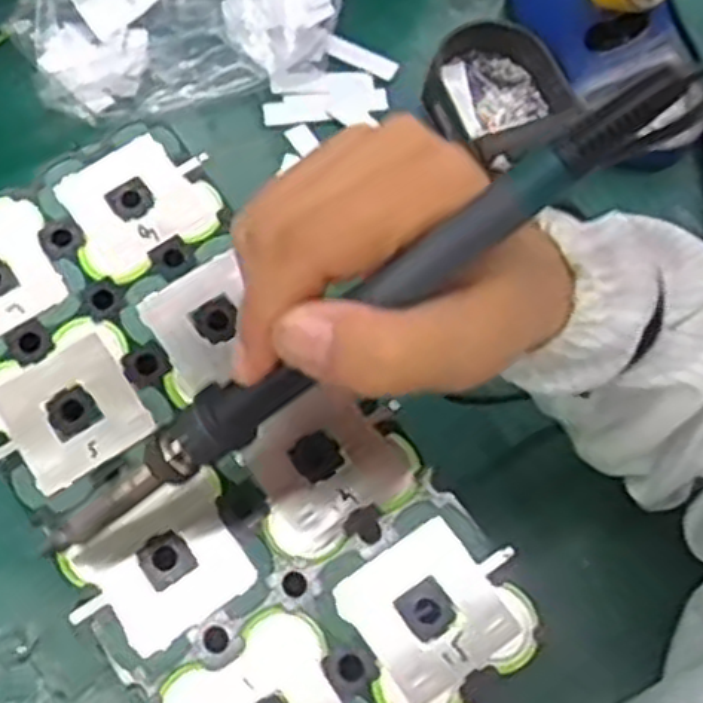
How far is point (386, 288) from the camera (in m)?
0.270
